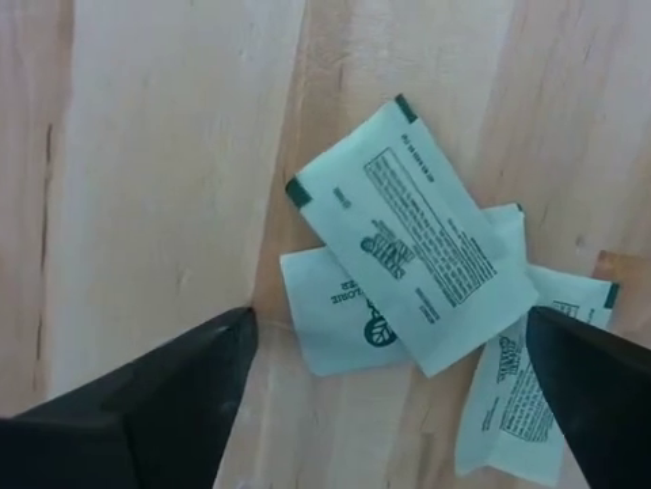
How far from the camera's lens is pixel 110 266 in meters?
0.103

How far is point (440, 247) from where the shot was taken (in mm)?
104

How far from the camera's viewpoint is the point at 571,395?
0.085 m

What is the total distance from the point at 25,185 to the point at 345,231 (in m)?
0.069

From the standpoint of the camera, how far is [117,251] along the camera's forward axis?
0.335 ft

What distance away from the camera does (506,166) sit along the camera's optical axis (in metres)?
0.106

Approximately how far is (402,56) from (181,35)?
0.047 metres

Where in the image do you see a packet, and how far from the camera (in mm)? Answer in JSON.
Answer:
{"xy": [408, 232], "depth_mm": 103}

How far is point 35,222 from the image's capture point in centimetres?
9.9

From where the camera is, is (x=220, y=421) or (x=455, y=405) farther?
(x=455, y=405)

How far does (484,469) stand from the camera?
13.0 centimetres

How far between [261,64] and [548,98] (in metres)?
0.068

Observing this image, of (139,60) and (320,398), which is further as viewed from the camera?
(320,398)

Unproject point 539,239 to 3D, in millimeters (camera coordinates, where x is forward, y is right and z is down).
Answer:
(112, 56, -1)

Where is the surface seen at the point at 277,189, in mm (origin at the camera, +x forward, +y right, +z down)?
(102, -11, -13)

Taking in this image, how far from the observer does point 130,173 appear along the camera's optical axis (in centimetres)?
9.8

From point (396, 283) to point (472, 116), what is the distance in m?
0.043

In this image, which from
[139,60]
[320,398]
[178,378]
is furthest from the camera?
[320,398]
